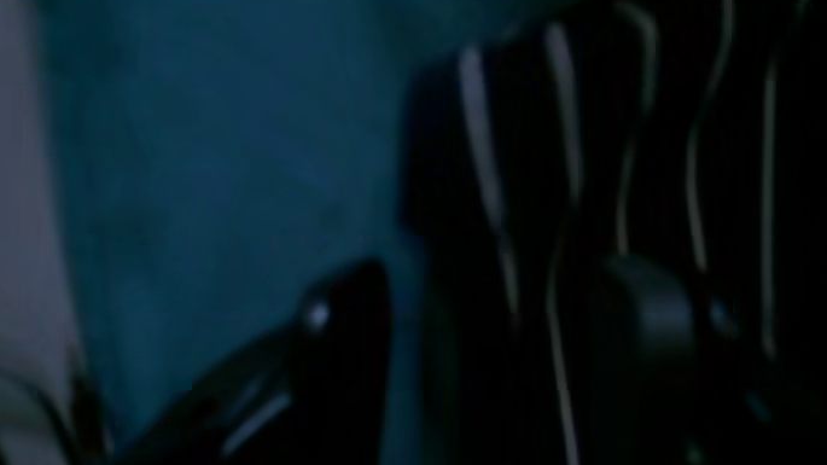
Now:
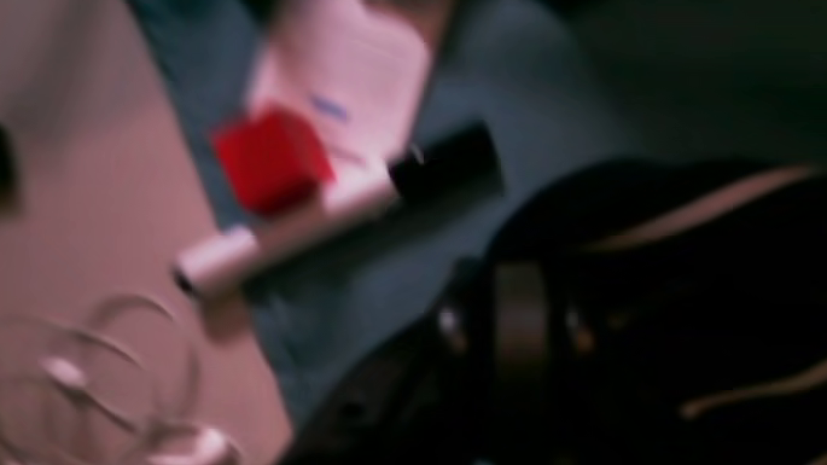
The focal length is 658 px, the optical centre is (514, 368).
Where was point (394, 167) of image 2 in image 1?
out of view
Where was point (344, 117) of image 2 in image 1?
out of view
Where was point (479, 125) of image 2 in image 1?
out of view
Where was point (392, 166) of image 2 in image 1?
out of view
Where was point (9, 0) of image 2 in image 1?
out of view
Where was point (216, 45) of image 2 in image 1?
out of view
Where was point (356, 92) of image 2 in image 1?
out of view
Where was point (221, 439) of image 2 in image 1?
out of view
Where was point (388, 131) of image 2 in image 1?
out of view
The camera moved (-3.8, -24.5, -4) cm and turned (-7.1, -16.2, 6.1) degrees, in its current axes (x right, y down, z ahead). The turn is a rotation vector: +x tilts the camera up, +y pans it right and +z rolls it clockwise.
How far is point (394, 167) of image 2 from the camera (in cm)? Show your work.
Match in image 1: out of view, so can't triangulate
Depth by eye ≈ 25.6 cm
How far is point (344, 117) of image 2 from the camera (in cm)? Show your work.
Match in image 1: out of view, so can't triangulate
Depth by eye ≈ 26.9 cm
